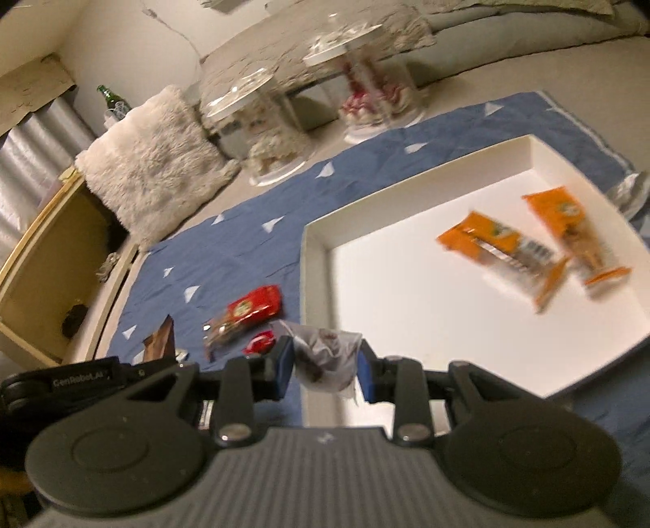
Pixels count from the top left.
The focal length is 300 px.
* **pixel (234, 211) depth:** 622 mm
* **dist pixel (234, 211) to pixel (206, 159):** 251 mm
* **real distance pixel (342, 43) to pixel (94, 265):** 1010 mm
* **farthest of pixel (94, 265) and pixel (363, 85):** pixel (94, 265)
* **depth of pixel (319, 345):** 132 mm
